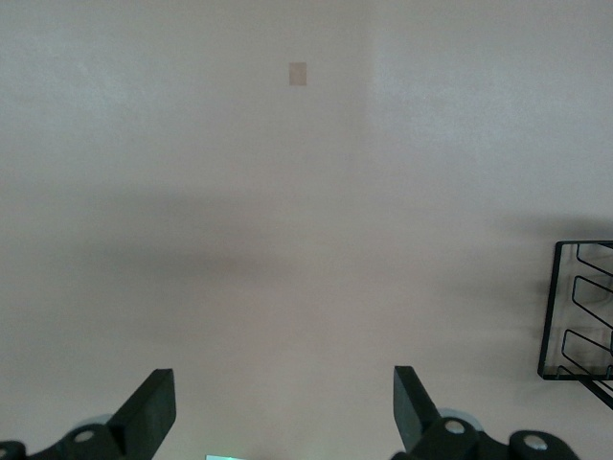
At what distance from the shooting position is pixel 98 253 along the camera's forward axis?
1.864 ft

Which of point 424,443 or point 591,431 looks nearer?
point 424,443

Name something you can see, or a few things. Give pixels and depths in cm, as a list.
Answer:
- rack [579,307]: 56.7 cm

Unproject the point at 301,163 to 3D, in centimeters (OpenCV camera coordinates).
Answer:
(-1.2, -10.1, 53.0)

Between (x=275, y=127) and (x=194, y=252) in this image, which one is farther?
(x=194, y=252)

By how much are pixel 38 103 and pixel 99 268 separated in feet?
0.821

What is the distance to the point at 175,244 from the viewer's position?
562 millimetres

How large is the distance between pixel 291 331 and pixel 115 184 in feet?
1.136

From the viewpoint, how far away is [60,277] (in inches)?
22.77

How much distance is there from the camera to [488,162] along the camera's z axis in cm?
52.4

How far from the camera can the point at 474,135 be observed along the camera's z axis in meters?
0.516

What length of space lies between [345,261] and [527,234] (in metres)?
0.272

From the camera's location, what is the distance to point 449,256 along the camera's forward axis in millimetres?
556

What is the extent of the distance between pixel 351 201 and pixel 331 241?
0.067 meters

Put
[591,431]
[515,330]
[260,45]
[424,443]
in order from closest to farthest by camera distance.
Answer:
[424,443], [260,45], [515,330], [591,431]

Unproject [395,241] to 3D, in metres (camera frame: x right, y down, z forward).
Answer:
(0.128, 0.010, 0.553)

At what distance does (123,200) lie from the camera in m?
0.548

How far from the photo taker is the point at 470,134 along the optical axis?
51.6 cm
